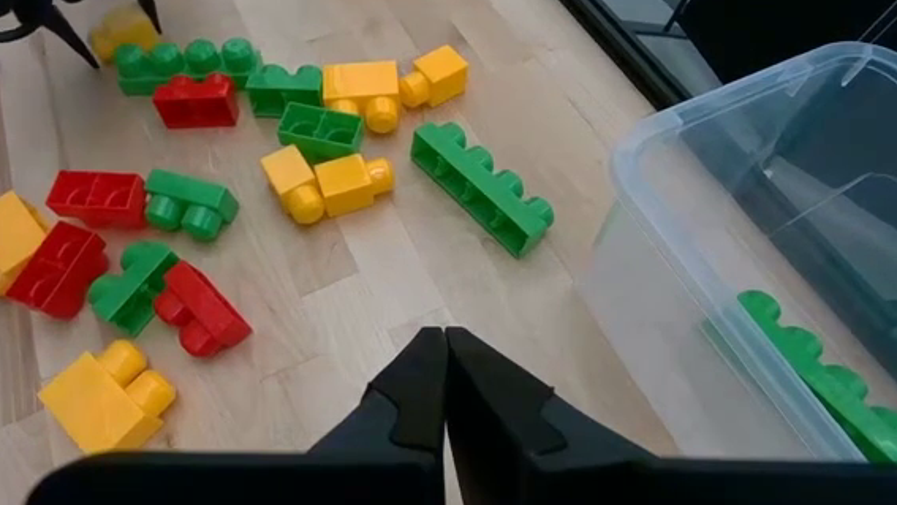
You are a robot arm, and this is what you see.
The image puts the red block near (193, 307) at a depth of 34.2 cm.
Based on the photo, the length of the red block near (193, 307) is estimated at 6.6 cm.
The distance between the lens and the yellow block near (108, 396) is 31.8 cm.
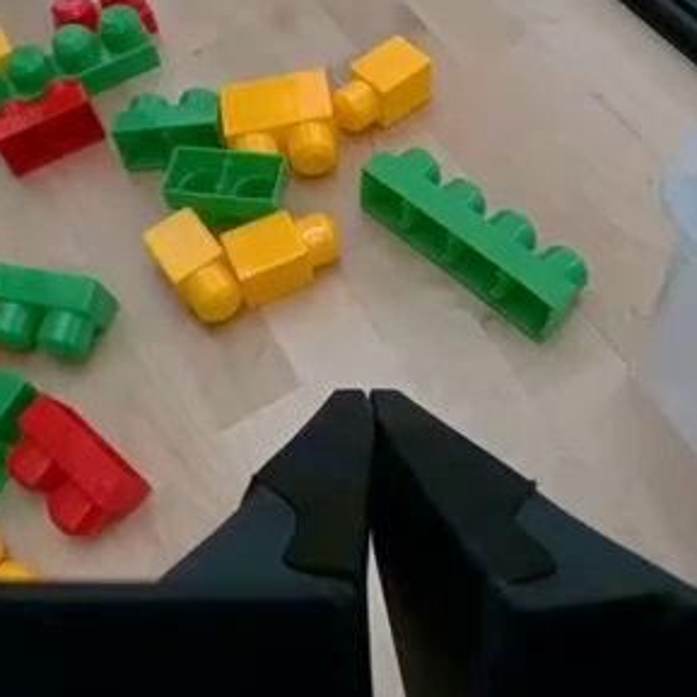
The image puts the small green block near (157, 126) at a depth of 44.9 cm.
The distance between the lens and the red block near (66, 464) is 35.5 cm.
